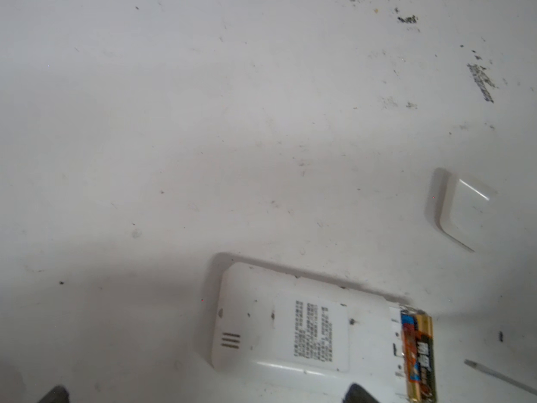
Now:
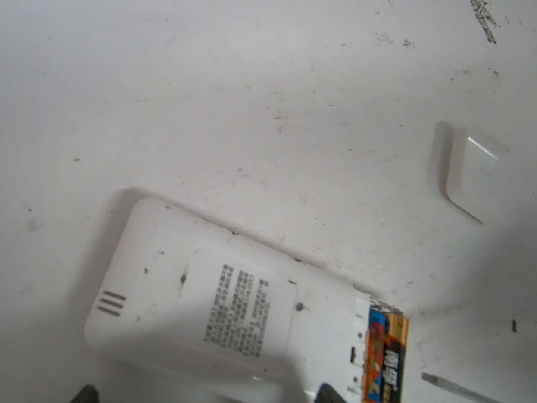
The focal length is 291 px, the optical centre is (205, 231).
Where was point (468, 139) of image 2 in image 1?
[460, 182]
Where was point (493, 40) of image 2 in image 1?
[490, 100]
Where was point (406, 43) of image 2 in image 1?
[409, 105]
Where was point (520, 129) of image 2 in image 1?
[514, 175]
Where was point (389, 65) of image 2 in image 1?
[394, 123]
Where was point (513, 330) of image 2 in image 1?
[501, 340]
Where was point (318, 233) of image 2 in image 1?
[331, 250]
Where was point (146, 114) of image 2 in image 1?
[207, 162]
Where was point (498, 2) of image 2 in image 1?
[497, 67]
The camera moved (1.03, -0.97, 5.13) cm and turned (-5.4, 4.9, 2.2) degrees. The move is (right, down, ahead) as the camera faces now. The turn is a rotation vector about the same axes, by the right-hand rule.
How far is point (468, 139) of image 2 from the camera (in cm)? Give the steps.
Same point in image 1: (460, 182)
Lens distortion: small, but non-square pixels can throw off triangulation
Estimated depth ≈ 17.6 cm
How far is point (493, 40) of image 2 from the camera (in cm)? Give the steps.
Same point in image 1: (490, 100)
Lens distortion: small, but non-square pixels can throw off triangulation
Estimated depth ≈ 23.3 cm
